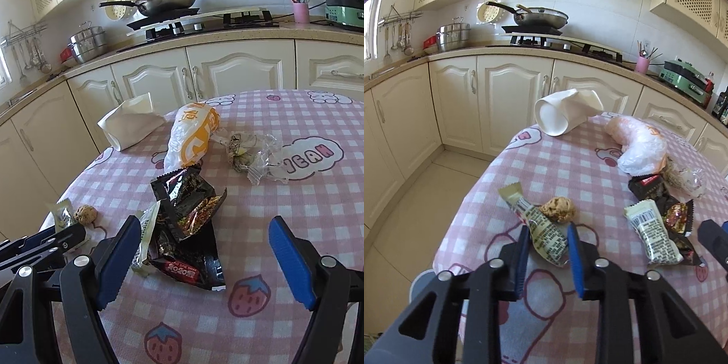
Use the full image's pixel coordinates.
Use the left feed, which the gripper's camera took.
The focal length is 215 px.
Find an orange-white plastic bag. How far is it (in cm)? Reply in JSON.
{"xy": [192, 136], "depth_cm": 20.0}
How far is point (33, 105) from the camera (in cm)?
85.7
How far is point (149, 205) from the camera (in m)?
0.205
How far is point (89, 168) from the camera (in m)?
0.281
